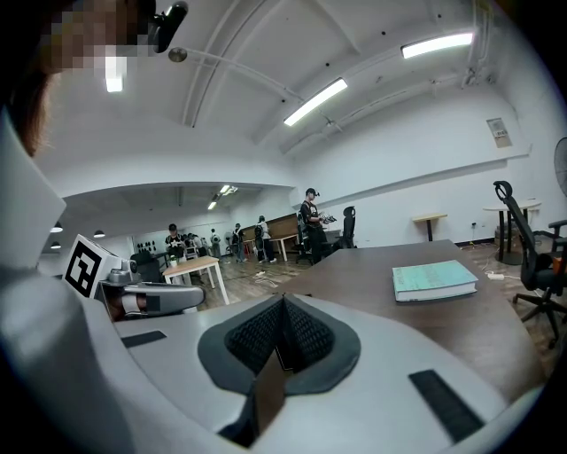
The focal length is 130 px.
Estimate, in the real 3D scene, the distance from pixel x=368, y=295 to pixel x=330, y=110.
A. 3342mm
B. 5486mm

A.

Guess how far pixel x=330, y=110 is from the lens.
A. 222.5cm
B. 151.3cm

A.

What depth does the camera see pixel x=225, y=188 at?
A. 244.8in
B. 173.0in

B.

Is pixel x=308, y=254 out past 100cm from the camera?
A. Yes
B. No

A.

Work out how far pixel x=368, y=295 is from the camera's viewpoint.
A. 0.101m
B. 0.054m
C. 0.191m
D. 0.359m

D.

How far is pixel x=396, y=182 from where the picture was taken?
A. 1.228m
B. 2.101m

B.

